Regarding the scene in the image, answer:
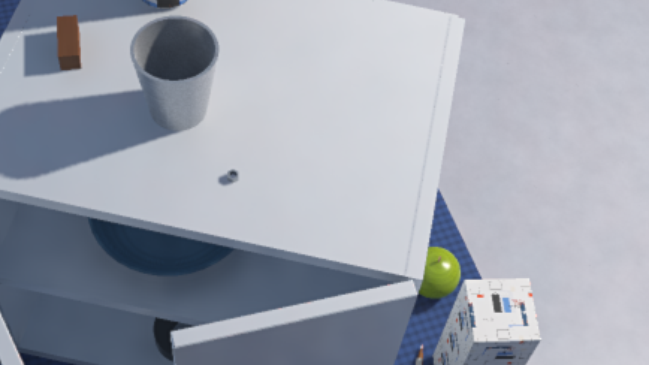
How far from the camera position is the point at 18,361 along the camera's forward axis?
0.77 meters

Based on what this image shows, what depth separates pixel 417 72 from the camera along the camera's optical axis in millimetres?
941

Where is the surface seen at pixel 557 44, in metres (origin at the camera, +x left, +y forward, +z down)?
(-0.566, 2.452, -0.336)

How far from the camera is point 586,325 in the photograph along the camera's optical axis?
6.750 ft

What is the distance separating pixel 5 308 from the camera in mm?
1062

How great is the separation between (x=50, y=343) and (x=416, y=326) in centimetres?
41.1

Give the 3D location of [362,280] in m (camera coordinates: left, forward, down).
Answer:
(-0.038, 1.016, 0.097)

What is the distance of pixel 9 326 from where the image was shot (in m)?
1.09

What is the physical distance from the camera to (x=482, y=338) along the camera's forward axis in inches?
38.77

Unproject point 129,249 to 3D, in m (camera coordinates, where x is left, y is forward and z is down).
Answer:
(0.189, 1.004, 0.064)

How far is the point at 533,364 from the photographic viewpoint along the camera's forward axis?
6.576 feet

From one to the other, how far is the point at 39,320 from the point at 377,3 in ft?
1.70

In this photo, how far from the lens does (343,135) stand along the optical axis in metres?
0.90

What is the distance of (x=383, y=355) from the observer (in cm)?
91.5
